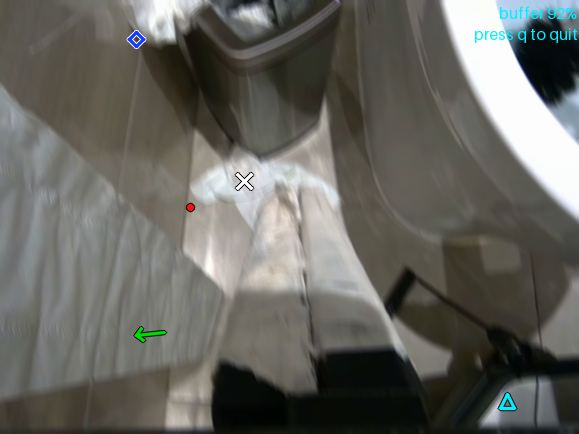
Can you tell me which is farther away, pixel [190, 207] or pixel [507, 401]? pixel [190, 207]
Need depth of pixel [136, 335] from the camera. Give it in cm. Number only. 26
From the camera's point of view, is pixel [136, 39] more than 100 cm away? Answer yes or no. no
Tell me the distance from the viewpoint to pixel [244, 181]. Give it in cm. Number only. 74
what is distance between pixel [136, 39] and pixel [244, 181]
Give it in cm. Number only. 32
